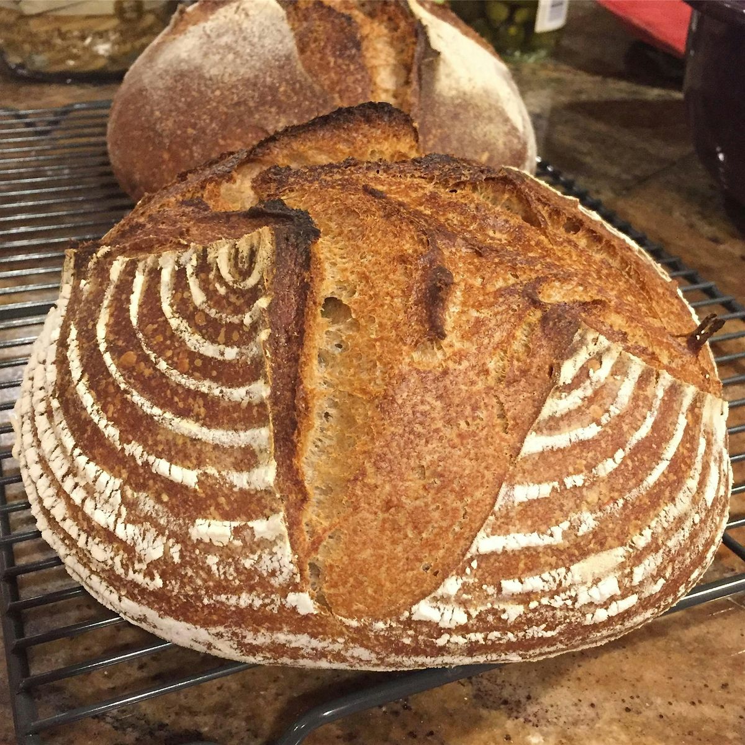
teleop here, will the loaf of bread seen at (375, 413) fit between the pads at 5.4 inches open? Answer yes or no.

no

